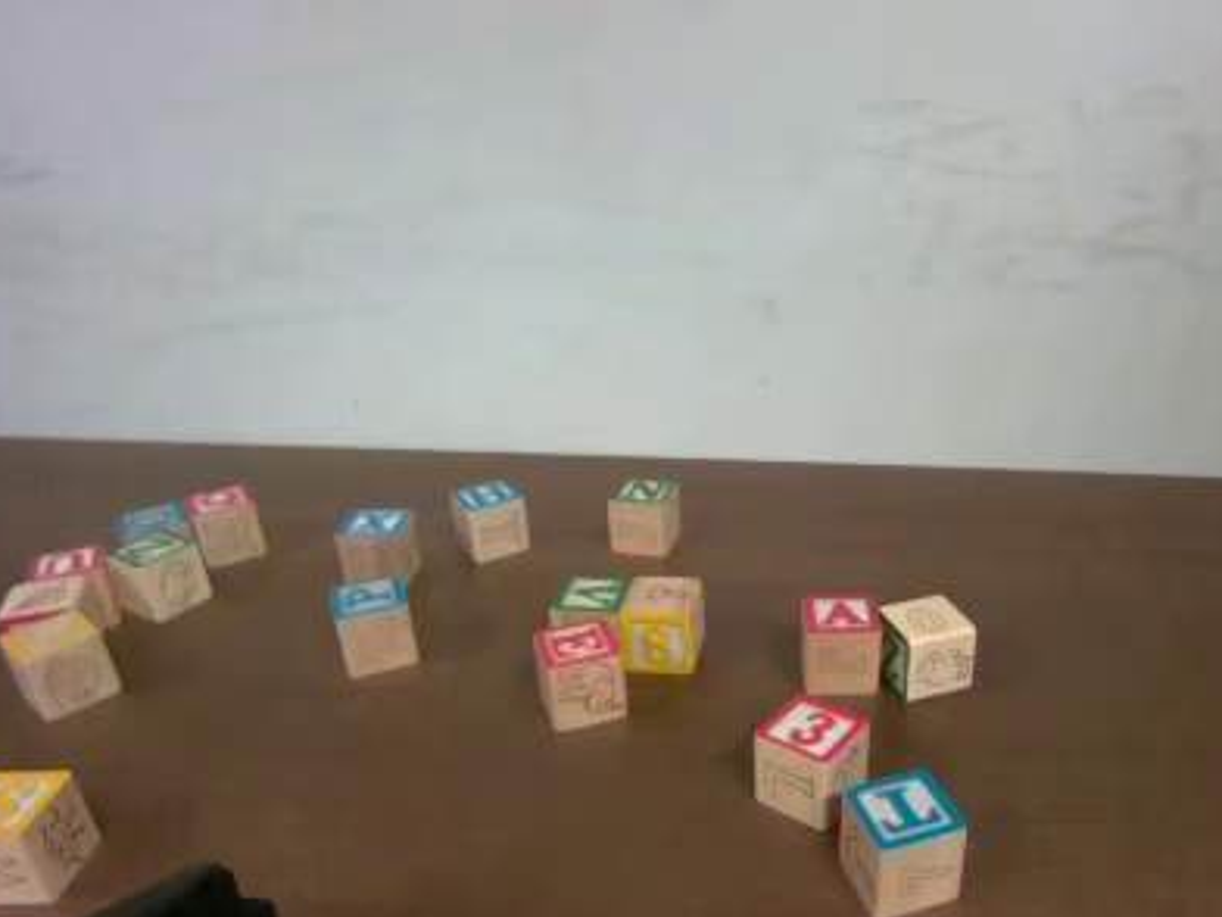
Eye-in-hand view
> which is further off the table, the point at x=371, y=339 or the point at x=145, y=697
the point at x=371, y=339
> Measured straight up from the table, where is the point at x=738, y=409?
0.034 metres
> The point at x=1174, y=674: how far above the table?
0.000 metres
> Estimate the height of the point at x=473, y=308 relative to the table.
0.094 metres
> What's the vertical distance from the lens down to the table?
0.253 metres
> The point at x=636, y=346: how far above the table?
0.072 metres
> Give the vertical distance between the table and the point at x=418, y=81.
0.219 metres
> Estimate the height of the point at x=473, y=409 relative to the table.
0.028 metres
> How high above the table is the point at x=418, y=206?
0.153 metres
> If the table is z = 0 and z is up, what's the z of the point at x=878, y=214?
0.151 metres
